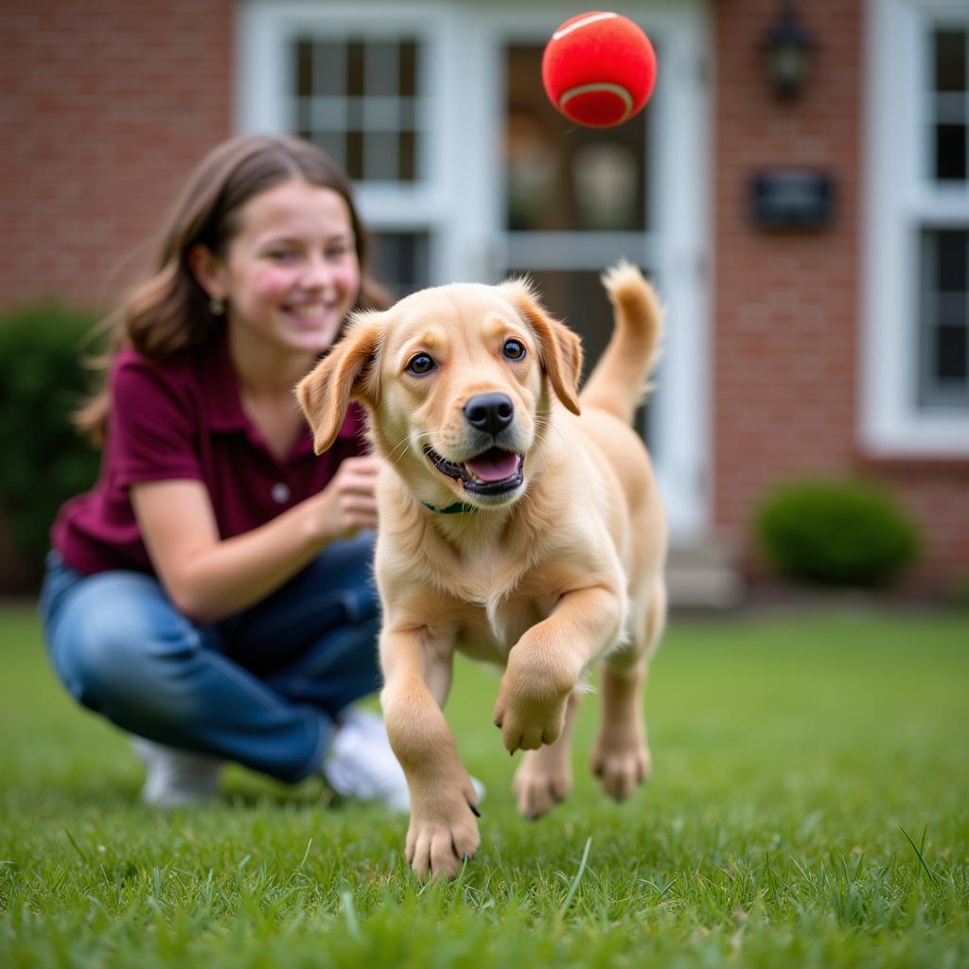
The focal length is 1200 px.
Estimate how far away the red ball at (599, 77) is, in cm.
252.7
